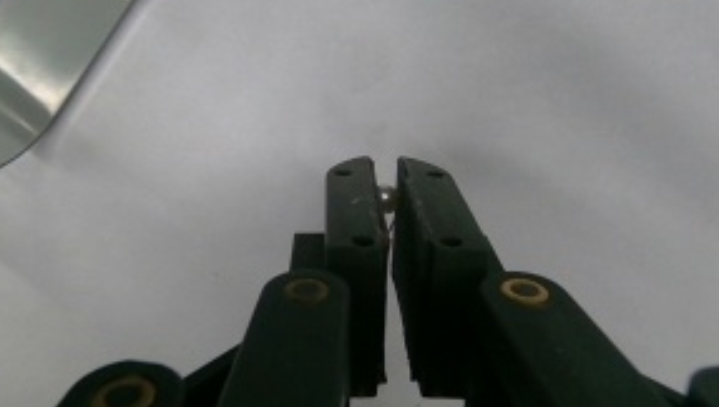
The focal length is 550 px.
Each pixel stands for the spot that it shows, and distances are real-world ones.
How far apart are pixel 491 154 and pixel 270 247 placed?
0.06 m

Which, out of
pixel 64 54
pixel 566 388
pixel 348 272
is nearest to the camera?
pixel 566 388

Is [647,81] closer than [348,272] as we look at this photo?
No

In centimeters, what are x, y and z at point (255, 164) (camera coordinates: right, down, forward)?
(-2.5, -0.9, 12.8)

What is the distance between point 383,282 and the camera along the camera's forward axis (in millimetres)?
80

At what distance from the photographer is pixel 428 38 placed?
12.3 centimetres

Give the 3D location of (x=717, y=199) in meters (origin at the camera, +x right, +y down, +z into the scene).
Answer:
(0.085, -0.001, 0.132)

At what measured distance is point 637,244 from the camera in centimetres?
13.3

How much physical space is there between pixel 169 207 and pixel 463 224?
0.251 feet

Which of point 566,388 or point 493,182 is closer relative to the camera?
point 566,388

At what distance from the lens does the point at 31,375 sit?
13.7cm

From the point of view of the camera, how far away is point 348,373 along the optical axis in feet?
0.21

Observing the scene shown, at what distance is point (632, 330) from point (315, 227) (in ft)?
0.27

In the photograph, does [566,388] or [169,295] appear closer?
[566,388]

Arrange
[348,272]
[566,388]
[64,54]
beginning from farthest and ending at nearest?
[64,54]
[348,272]
[566,388]

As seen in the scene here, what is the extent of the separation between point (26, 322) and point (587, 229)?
14.0 centimetres

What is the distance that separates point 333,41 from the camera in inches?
4.83

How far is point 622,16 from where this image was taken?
12.3 centimetres

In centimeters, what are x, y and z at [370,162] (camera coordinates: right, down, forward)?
(0.2, -0.9, 12.3)

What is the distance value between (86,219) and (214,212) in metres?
0.03

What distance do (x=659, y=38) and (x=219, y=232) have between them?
0.11m

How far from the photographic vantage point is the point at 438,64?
0.12 meters

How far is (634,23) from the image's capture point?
124mm
